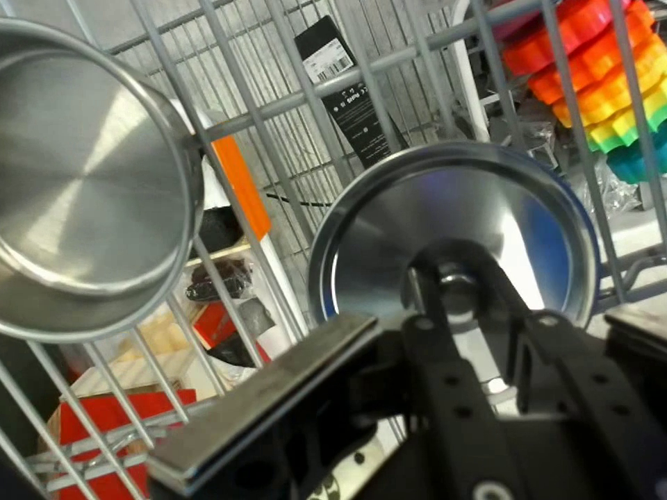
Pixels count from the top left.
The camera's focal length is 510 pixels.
### I'm trying to tell which is farther from the camera, the round silver lid at (379,230) or the spot at (240,26).
The spot at (240,26).

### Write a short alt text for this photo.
A robot gripper reaches toward a round metal lid on a wire rack, with an empty metal pot beside it.

### quick q: the silver pot at (60,180) farther from cam than the spot at (276,419)?
Yes.

### How do the spot at (68,206) and the spot at (420,326) compare, which is closer to the camera?
The spot at (420,326).

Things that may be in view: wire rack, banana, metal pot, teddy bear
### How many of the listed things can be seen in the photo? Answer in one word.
Two

### Give the 3D distance separating the spot at (240,26) and the silver pot at (60,180).
About 62.6 cm.

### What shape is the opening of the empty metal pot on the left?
Round, like a circle

